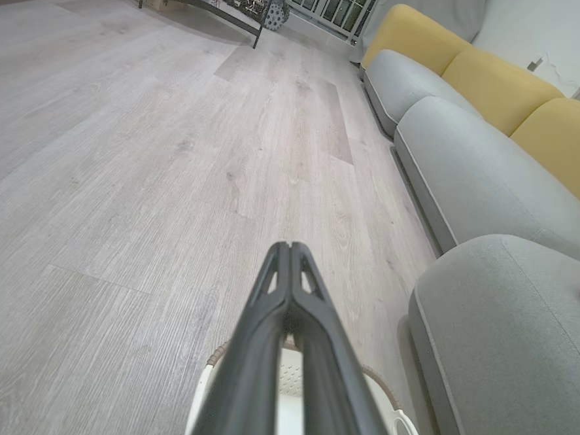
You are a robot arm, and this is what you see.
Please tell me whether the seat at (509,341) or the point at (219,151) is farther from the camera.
point at (219,151)
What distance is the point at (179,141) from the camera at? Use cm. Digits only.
98
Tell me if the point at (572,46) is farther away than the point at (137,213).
Yep
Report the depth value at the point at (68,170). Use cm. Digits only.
73
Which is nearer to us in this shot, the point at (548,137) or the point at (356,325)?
point at (356,325)
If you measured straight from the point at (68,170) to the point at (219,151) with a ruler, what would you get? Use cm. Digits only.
43
